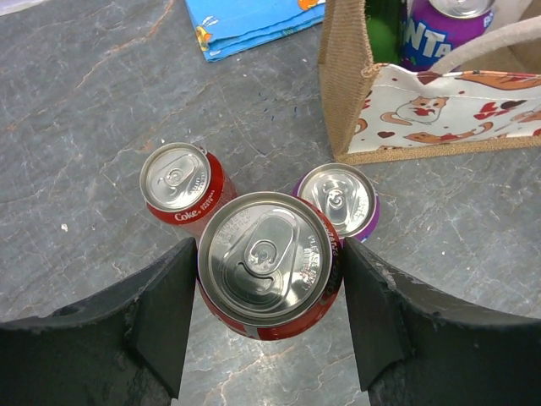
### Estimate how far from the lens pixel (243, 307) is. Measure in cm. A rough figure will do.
13 cm.

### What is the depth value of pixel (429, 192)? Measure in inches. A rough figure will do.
13 in.

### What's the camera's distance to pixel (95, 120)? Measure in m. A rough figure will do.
0.39 m.

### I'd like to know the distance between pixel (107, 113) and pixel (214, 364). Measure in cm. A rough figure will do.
31 cm.

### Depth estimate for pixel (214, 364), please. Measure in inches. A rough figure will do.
12 in.

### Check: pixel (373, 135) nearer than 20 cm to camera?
No.

